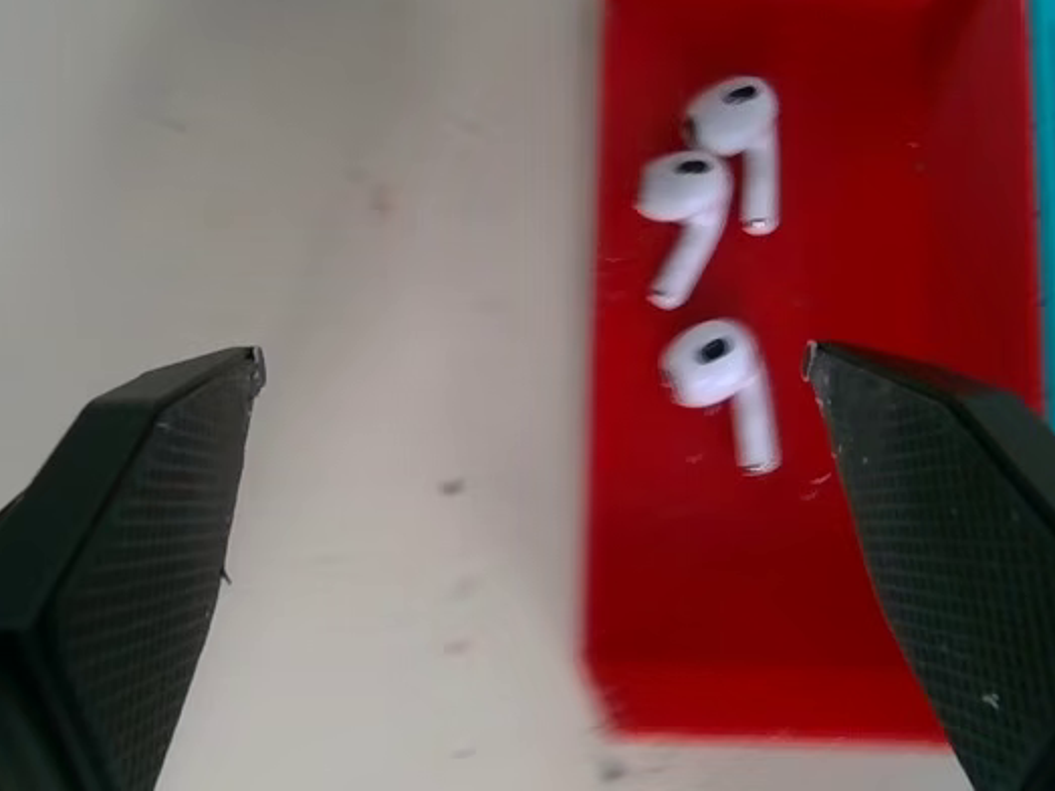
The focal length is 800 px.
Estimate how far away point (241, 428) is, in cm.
9.8
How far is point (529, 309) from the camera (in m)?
0.20
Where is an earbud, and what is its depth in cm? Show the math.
Location: (713, 366)
Endpoints: (696, 328), (763, 472)
Apparent size = √((763 - 696)² + (472 - 328)²) = 159 px
True size ≈ 3.8 cm
Distance from the camera = focal length · true size / apparent size = 800 · 3.8 / 159 = 19.1 cm
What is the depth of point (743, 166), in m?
0.21
